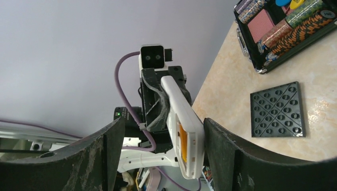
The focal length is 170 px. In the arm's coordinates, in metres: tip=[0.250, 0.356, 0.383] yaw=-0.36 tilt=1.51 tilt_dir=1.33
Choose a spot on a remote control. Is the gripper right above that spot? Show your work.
Remote control: at (179, 109)
Going straight down, the gripper lands at: (175, 123)
Offset right in the picture ≈ 0.011 m
Offset up in the picture ≈ 0.008 m
Picture right, in the arm's axes = (cos(yaw), sin(yaw)) = (cos(-0.36), sin(-0.36)) = (0.936, -0.352)
Picture up, in the arm's axes = (-sin(yaw), cos(yaw)) = (0.352, 0.936)
Move = offset right · picture right + offset up · picture up = 0.011 · (0.936, -0.352) + 0.008 · (0.352, 0.936) = (0.013, 0.004) m
Goal = tip + move = (0.250, 0.356) + (0.013, 0.004) = (0.263, 0.360) m
Length of the move = √(0.013² + 0.004²) = 0.014 m
Lined up (within 0.02 m)? 0.014 < 0.02, so yes
